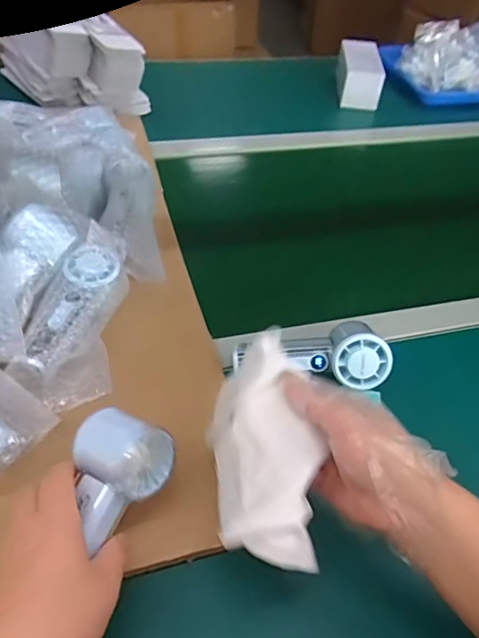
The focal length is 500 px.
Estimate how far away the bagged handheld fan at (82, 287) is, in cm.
52.3
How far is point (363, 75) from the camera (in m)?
1.002
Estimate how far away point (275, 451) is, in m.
0.341
